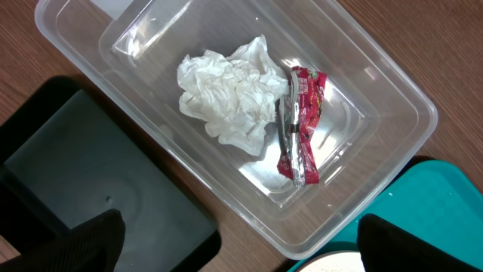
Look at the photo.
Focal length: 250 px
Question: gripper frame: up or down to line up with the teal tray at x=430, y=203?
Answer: Down

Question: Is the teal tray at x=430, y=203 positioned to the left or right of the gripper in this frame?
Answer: Right

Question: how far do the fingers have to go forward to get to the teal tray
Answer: 182 millimeters

